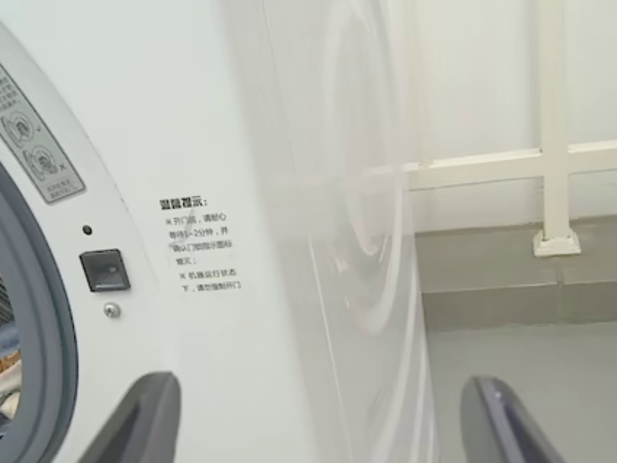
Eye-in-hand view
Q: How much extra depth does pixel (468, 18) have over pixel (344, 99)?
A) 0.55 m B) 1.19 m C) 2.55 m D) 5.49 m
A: A
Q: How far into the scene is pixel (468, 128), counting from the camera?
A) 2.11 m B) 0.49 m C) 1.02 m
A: C
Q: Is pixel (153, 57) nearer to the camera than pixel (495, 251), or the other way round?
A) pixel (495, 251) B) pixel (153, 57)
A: B
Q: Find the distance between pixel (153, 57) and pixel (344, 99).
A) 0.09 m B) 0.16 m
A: B
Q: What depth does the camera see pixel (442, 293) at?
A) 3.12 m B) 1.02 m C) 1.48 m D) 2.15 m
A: B
